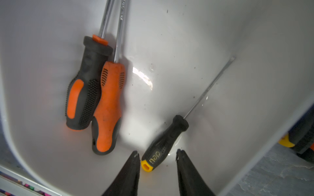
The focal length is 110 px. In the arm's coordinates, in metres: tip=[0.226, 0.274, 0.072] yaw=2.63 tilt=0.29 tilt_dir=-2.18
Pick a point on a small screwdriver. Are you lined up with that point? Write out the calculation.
Small screwdriver: pixel (163, 144)
Going straight down, the gripper lands at: (156, 129)
Offset right in the picture ≈ 0.008 m
Offset up in the picture ≈ -0.008 m
Picture right, in the arm's axes = (cos(yaw), sin(yaw)) = (cos(2.63), sin(2.63)) = (-0.872, 0.490)
Picture up, in the arm's axes = (-sin(yaw), cos(yaw)) = (-0.490, -0.872)
Move = offset right × picture right + offset up × picture up = 0.008 × (-0.872, 0.490) + (-0.008) × (-0.490, -0.872) = (-0.003, 0.011) m
New position = tip + move = (0.226, 0.274) + (-0.003, 0.011) = (0.223, 0.285) m
Length of the move = √((-0.003)² + 0.011²) = 0.011 m
Lined up (within 0.02 m)? 0.011 < 0.02, so yes
